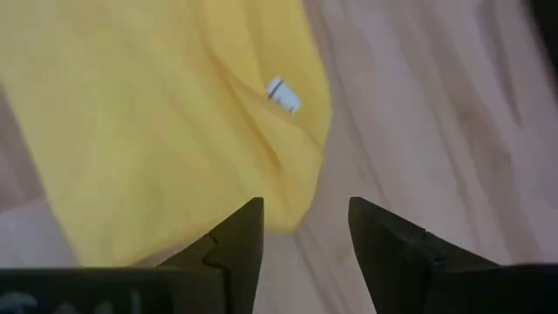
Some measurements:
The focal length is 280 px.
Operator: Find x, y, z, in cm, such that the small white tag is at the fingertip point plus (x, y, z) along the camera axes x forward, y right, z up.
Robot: (8.2, -1.0, 6.3)
